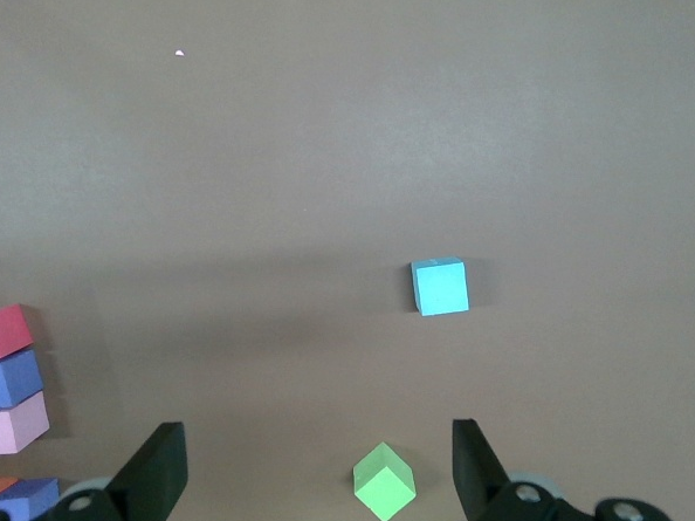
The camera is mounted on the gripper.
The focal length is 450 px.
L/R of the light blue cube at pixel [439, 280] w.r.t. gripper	Right
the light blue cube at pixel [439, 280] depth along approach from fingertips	39 cm
